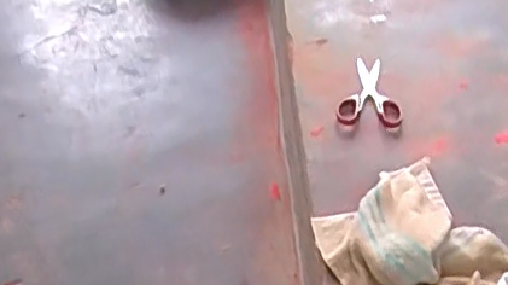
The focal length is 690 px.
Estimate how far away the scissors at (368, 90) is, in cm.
95.7
